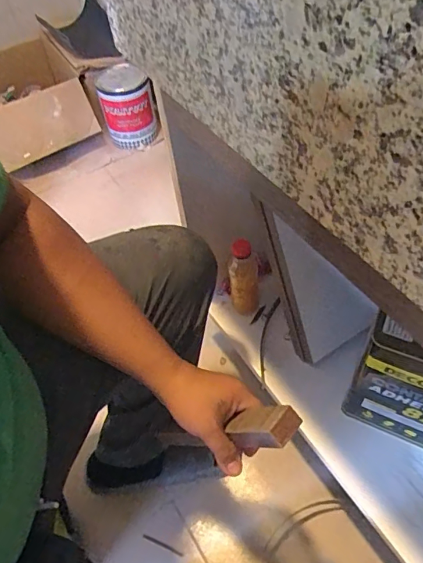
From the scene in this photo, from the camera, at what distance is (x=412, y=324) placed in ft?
1.091

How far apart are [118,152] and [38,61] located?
1.329ft

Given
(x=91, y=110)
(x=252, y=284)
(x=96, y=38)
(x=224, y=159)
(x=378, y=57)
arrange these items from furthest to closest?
(x=96, y=38) → (x=91, y=110) → (x=252, y=284) → (x=224, y=159) → (x=378, y=57)

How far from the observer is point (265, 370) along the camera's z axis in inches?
29.82

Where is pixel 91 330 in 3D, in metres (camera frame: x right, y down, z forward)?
(-0.122, 0.050, 0.456)

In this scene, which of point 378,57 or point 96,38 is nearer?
point 378,57

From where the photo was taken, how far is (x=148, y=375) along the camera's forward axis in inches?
18.14

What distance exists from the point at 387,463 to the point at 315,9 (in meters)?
0.648

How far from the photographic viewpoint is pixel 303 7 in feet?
0.746

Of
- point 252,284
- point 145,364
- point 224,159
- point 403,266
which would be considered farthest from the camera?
point 252,284

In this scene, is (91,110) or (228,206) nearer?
(228,206)

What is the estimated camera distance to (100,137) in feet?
4.740

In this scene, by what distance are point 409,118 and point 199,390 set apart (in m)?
0.333

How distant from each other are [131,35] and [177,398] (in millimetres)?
361

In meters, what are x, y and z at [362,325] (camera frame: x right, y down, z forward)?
(0.248, 0.073, 0.730)

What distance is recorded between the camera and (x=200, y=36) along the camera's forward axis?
328 mm

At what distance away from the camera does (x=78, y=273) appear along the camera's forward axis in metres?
0.453

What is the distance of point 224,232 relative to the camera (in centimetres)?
79.8

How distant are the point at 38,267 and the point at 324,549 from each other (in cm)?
65.3

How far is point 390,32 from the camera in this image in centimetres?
19.1

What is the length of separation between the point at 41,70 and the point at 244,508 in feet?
4.758

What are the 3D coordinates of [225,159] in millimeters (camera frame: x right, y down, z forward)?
(22, -194, 716)

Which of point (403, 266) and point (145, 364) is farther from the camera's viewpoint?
point (145, 364)
